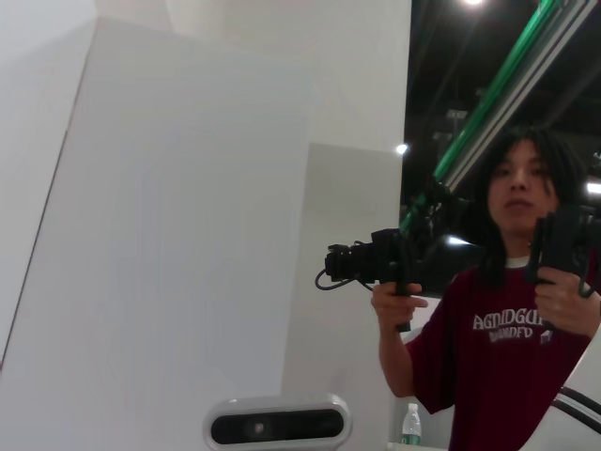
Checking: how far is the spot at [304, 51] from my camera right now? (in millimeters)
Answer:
2225
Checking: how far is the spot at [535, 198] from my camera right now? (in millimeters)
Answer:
1067
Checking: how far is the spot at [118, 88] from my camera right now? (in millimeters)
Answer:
950
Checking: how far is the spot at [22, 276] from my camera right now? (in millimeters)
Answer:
800
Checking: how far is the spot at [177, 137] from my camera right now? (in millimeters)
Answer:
943
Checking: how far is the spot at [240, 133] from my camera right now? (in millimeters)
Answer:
974
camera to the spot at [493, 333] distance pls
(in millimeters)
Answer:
998
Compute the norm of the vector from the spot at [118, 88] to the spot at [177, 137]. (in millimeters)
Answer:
126
